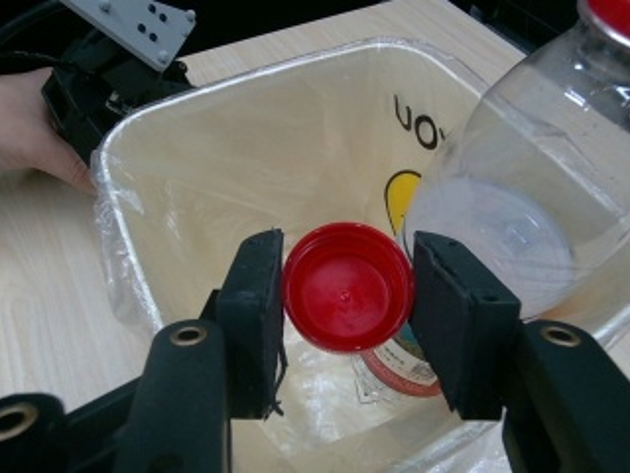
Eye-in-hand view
Depth estimate for the red-capped bottle located at 532,170, please. If something is missing from the image, reply None.
~11.0 cm

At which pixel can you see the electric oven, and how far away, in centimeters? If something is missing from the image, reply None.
None

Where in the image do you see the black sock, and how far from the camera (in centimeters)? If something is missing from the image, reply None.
None

Locate the bin with one point. If something is missing from the image, reply None.
128,186

